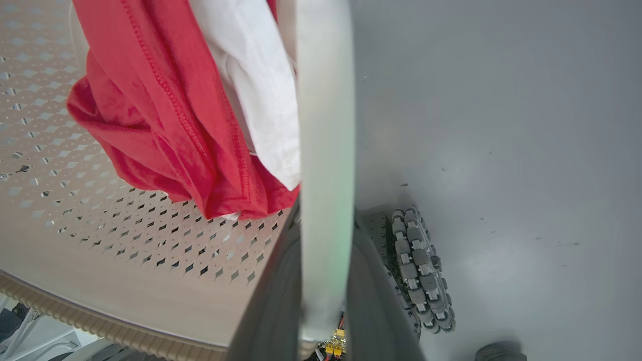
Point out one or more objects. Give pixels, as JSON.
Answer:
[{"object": "white cloth", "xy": [250, 84]}]

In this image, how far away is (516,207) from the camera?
9.01 inches
